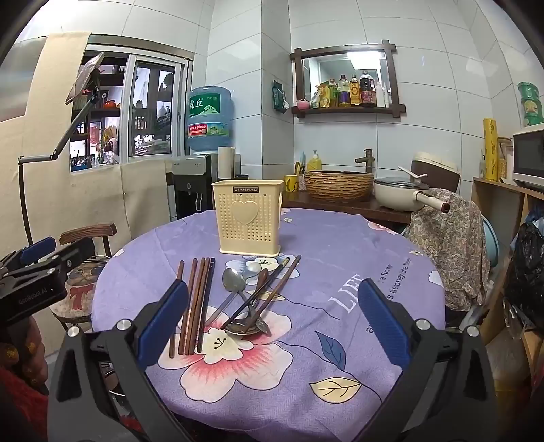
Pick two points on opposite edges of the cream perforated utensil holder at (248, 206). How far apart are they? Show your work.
Real size: about 13.4 cm
Edges: (217, 218), (279, 218)
Size in the image = 279 - 217 = 62 px
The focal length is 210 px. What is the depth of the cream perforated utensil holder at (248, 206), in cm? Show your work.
Distance = focal length * real size / size in the image = 210 * 13.4 / 62 = 45.4 cm
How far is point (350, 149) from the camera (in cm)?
126.1
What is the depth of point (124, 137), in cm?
89.3
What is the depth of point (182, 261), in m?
0.406
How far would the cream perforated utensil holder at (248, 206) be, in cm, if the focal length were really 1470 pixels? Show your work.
Distance = focal length * real size / size in the image = 1470 * 13.4 / 62 = 317.7 cm
